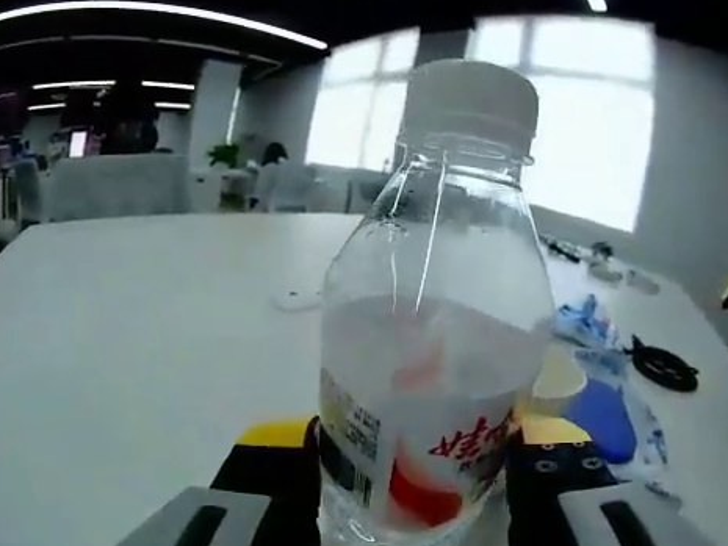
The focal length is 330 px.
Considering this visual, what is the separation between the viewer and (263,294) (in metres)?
0.375

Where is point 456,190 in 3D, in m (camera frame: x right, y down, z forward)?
(0.019, -0.017, 0.066)

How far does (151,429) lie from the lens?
15.4 centimetres

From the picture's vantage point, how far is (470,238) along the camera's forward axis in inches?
2.53

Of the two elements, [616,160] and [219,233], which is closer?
[219,233]

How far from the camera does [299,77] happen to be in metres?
4.494

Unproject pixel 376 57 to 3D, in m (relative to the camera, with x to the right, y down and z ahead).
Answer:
(0.081, -2.609, 3.419)

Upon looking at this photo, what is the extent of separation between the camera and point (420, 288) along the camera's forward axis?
64 mm

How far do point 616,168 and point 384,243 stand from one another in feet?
8.511

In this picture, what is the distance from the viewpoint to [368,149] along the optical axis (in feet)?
11.967

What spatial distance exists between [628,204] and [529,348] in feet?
8.316

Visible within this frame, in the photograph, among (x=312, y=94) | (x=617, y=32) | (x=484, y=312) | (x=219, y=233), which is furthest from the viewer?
(x=312, y=94)

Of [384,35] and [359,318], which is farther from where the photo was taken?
[384,35]

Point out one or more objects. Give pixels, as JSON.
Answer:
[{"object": "water bottle", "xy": [432, 362]}]

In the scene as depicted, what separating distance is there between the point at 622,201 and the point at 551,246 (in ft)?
4.283

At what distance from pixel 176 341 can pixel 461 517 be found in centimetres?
25.6

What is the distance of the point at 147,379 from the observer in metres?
0.195

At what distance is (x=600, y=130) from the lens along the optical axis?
72.10 inches
